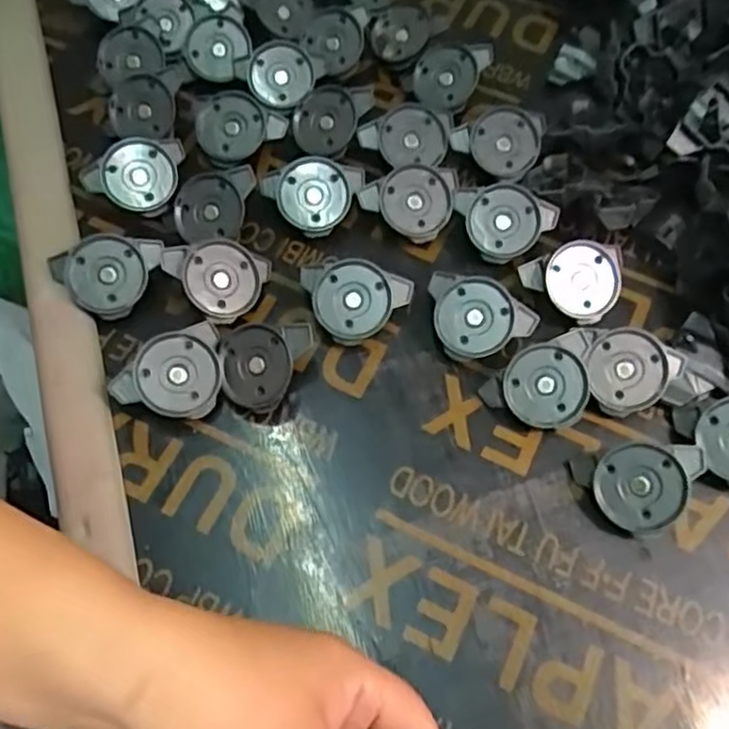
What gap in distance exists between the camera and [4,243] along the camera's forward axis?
1.015 m

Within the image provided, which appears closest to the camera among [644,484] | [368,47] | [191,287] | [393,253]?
[644,484]

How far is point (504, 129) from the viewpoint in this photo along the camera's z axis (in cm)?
42.4

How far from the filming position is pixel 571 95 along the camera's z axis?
1.506 feet

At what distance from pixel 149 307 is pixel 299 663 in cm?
21.9

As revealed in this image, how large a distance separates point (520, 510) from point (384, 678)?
116 mm

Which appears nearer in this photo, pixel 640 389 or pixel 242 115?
pixel 640 389

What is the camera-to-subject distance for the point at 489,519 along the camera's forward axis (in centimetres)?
34.4

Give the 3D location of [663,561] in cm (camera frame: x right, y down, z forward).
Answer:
(14.6, 9.6, 33.6)

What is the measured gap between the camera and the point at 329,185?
0.407 metres

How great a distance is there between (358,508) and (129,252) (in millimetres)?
188

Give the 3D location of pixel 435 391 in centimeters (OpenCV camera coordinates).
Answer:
(3.9, 1.5, 37.2)

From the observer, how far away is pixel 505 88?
469 millimetres

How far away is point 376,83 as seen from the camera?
468 millimetres

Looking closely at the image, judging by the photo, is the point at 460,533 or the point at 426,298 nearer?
the point at 460,533

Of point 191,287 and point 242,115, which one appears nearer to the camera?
point 191,287

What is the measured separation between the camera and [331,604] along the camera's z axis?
323mm

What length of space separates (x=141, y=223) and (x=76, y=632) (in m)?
0.254

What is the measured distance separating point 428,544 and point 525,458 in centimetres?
6.9

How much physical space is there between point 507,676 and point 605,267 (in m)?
0.220

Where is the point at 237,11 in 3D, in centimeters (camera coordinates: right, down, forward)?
(-8.6, -24.0, 46.8)

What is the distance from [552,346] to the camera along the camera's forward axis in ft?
1.160

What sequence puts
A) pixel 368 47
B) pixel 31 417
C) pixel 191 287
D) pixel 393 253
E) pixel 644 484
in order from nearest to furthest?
pixel 644 484 < pixel 191 287 < pixel 393 253 < pixel 368 47 < pixel 31 417
